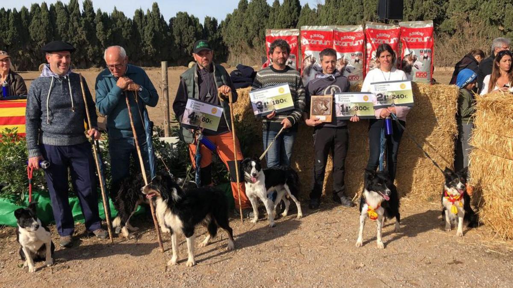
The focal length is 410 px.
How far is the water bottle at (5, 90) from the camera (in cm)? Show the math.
Edges: (5, 80), (4, 97)
True span: about 25.1 cm
Apparent span = sqrt((5 - 4)^2 + (97 - 80)^2) = 17 px
Depth = focal length * true span / apparent span = 410 * 25.1 / 17 = 605.4 cm
